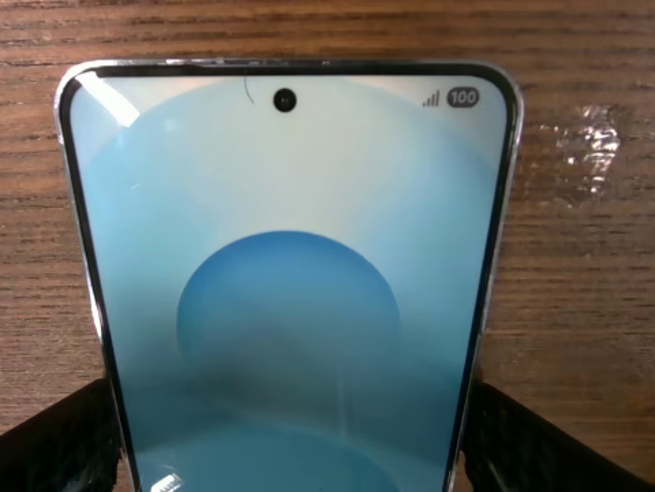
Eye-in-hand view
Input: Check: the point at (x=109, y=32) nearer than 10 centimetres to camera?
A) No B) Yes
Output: B
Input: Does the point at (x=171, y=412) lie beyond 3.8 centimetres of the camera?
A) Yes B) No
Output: A
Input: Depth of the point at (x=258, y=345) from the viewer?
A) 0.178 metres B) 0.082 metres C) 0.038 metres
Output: B
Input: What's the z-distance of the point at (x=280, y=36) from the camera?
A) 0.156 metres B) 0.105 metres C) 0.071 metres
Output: C
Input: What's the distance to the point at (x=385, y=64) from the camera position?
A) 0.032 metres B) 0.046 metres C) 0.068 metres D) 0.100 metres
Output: C
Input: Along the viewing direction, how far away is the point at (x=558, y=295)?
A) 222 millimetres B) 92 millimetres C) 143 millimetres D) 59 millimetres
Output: B
